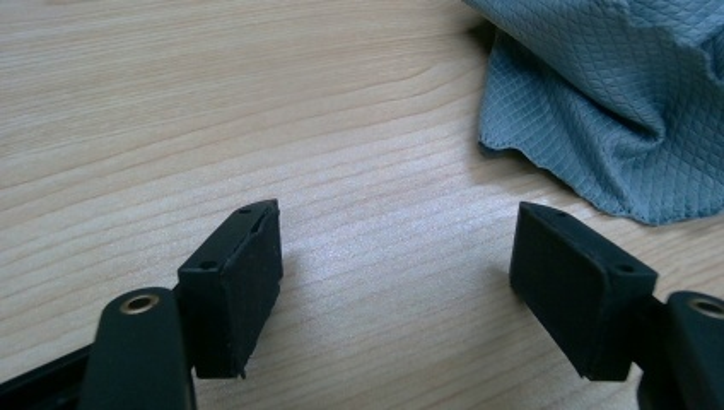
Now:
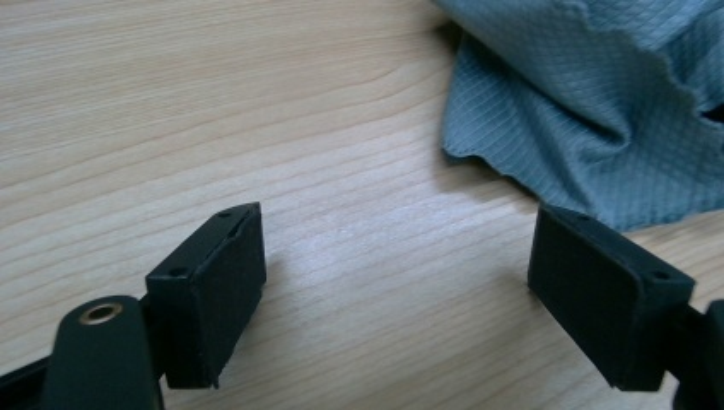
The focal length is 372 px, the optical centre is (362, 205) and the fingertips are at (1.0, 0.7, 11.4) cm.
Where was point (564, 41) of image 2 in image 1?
[603, 38]
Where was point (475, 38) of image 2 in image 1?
[511, 37]
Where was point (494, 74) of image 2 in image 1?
[528, 72]
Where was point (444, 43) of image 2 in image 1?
[477, 44]
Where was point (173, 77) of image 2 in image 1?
[215, 72]
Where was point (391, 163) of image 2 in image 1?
[428, 155]
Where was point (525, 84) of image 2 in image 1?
[559, 81]
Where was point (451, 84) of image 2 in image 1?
[486, 81]
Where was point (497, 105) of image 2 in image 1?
[532, 101]
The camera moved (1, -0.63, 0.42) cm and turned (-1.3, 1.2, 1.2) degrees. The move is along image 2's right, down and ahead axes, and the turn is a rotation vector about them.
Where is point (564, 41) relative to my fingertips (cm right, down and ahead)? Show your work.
Match in image 1: (603, 38)
Lens distortion: small
With the camera's turn undone = (603, 38) rotated by (1.3, -1.2, -1.2) degrees = (591, 25)
Shift in x = 591 - 564 = 27 px
Pixels from centre = 591 - 362 = 229 px
Depth = (focal length * move right - pixels from centre * move ahead) / shift = (372 * 1 - 229 * 0.42) / 27 = (372 - 96.18) / 27 = 275.82 / 27 = 10.2 cm
Right of the camera = (x - centre x) * depth / focal length = (564 - 362) * 10.2 / 372 = 5.5 cm
Down from the camera = (y - centre y) * depth / focal length = (41 - 205) * 10.2 / 372 = -4.5 cm
Offset = (right, down, depth) - fingertips = (5.5, -4.5, 10.2) - (1.0, 0.7, 11.4) = (4.5, -5.2, -1.2) cm
Between the fingers? no
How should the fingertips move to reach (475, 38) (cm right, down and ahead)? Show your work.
Match in image 1: (511, 37)
Lens distortion: small
With the camera's turn undone = (511, 37) rotated by (1.3, -1.2, -1.2) degrees = (500, 25)
Shift in x = 500 - 475 = 25 px
Pixels from centre = 500 - 362 = 138 px
Depth = (focal length * move right - pixels from centre * move ahead) / shift = (372 * 1 - 138 * 0.42) / 25 = (372 - 57.96) / 25 = 314.04 / 25 = 12.6 cm
Right of the camera = (x - centre x) * depth / focal length = (475 - 362) * 12.6 / 372 = 3.8 cm
Down from the camera = (y - centre y) * depth / focal length = (38 - 205) * 12.6 / 372 = -5.7 cm
Offset = (right, down, depth) - fingertips = (3.8, -5.7, 12.6) - (1.0, 0.7, 11.4) = (2.8, -6.4, 1.2) cm
Between the fingers? no
